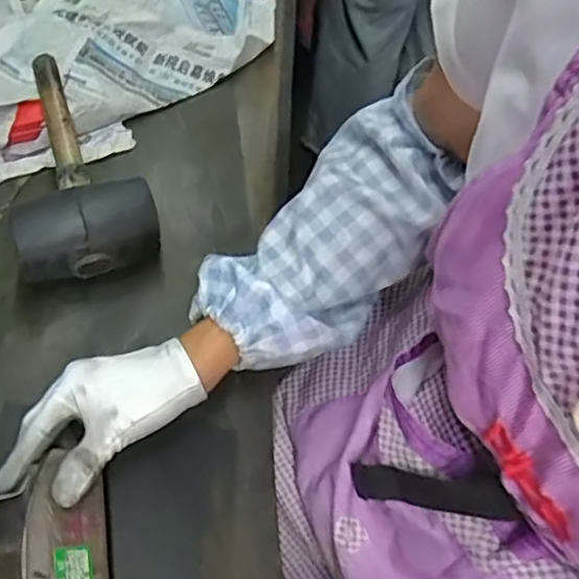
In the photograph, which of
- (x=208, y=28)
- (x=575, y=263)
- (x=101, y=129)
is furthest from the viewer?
(x=208, y=28)

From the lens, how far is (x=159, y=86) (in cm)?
63.0

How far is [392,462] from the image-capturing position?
1.386 ft

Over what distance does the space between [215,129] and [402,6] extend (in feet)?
2.390

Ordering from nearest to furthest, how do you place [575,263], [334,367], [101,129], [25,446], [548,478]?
1. [575,263]
2. [548,478]
3. [25,446]
4. [334,367]
5. [101,129]

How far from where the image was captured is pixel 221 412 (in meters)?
0.488

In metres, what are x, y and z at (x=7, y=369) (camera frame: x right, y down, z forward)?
(-0.226, 0.065, 0.474)

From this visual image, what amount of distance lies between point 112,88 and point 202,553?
0.427m

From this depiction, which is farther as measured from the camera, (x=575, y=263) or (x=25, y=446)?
(x=25, y=446)

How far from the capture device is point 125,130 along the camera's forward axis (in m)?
0.596

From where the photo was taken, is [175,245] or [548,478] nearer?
[548,478]

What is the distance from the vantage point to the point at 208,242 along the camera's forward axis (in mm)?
563

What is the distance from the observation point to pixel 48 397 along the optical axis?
0.404m

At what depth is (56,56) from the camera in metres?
0.585

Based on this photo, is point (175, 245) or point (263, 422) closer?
point (263, 422)

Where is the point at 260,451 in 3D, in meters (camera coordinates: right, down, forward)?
(-0.025, 0.121, 0.479)

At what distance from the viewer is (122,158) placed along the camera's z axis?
584mm

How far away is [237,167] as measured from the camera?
60.9cm

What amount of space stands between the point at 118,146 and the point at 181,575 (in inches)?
15.03

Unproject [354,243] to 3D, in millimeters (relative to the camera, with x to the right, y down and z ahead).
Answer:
(38, -30, 448)

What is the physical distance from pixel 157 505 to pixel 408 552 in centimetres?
16.8

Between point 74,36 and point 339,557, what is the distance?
0.520 m

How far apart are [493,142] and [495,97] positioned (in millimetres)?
19
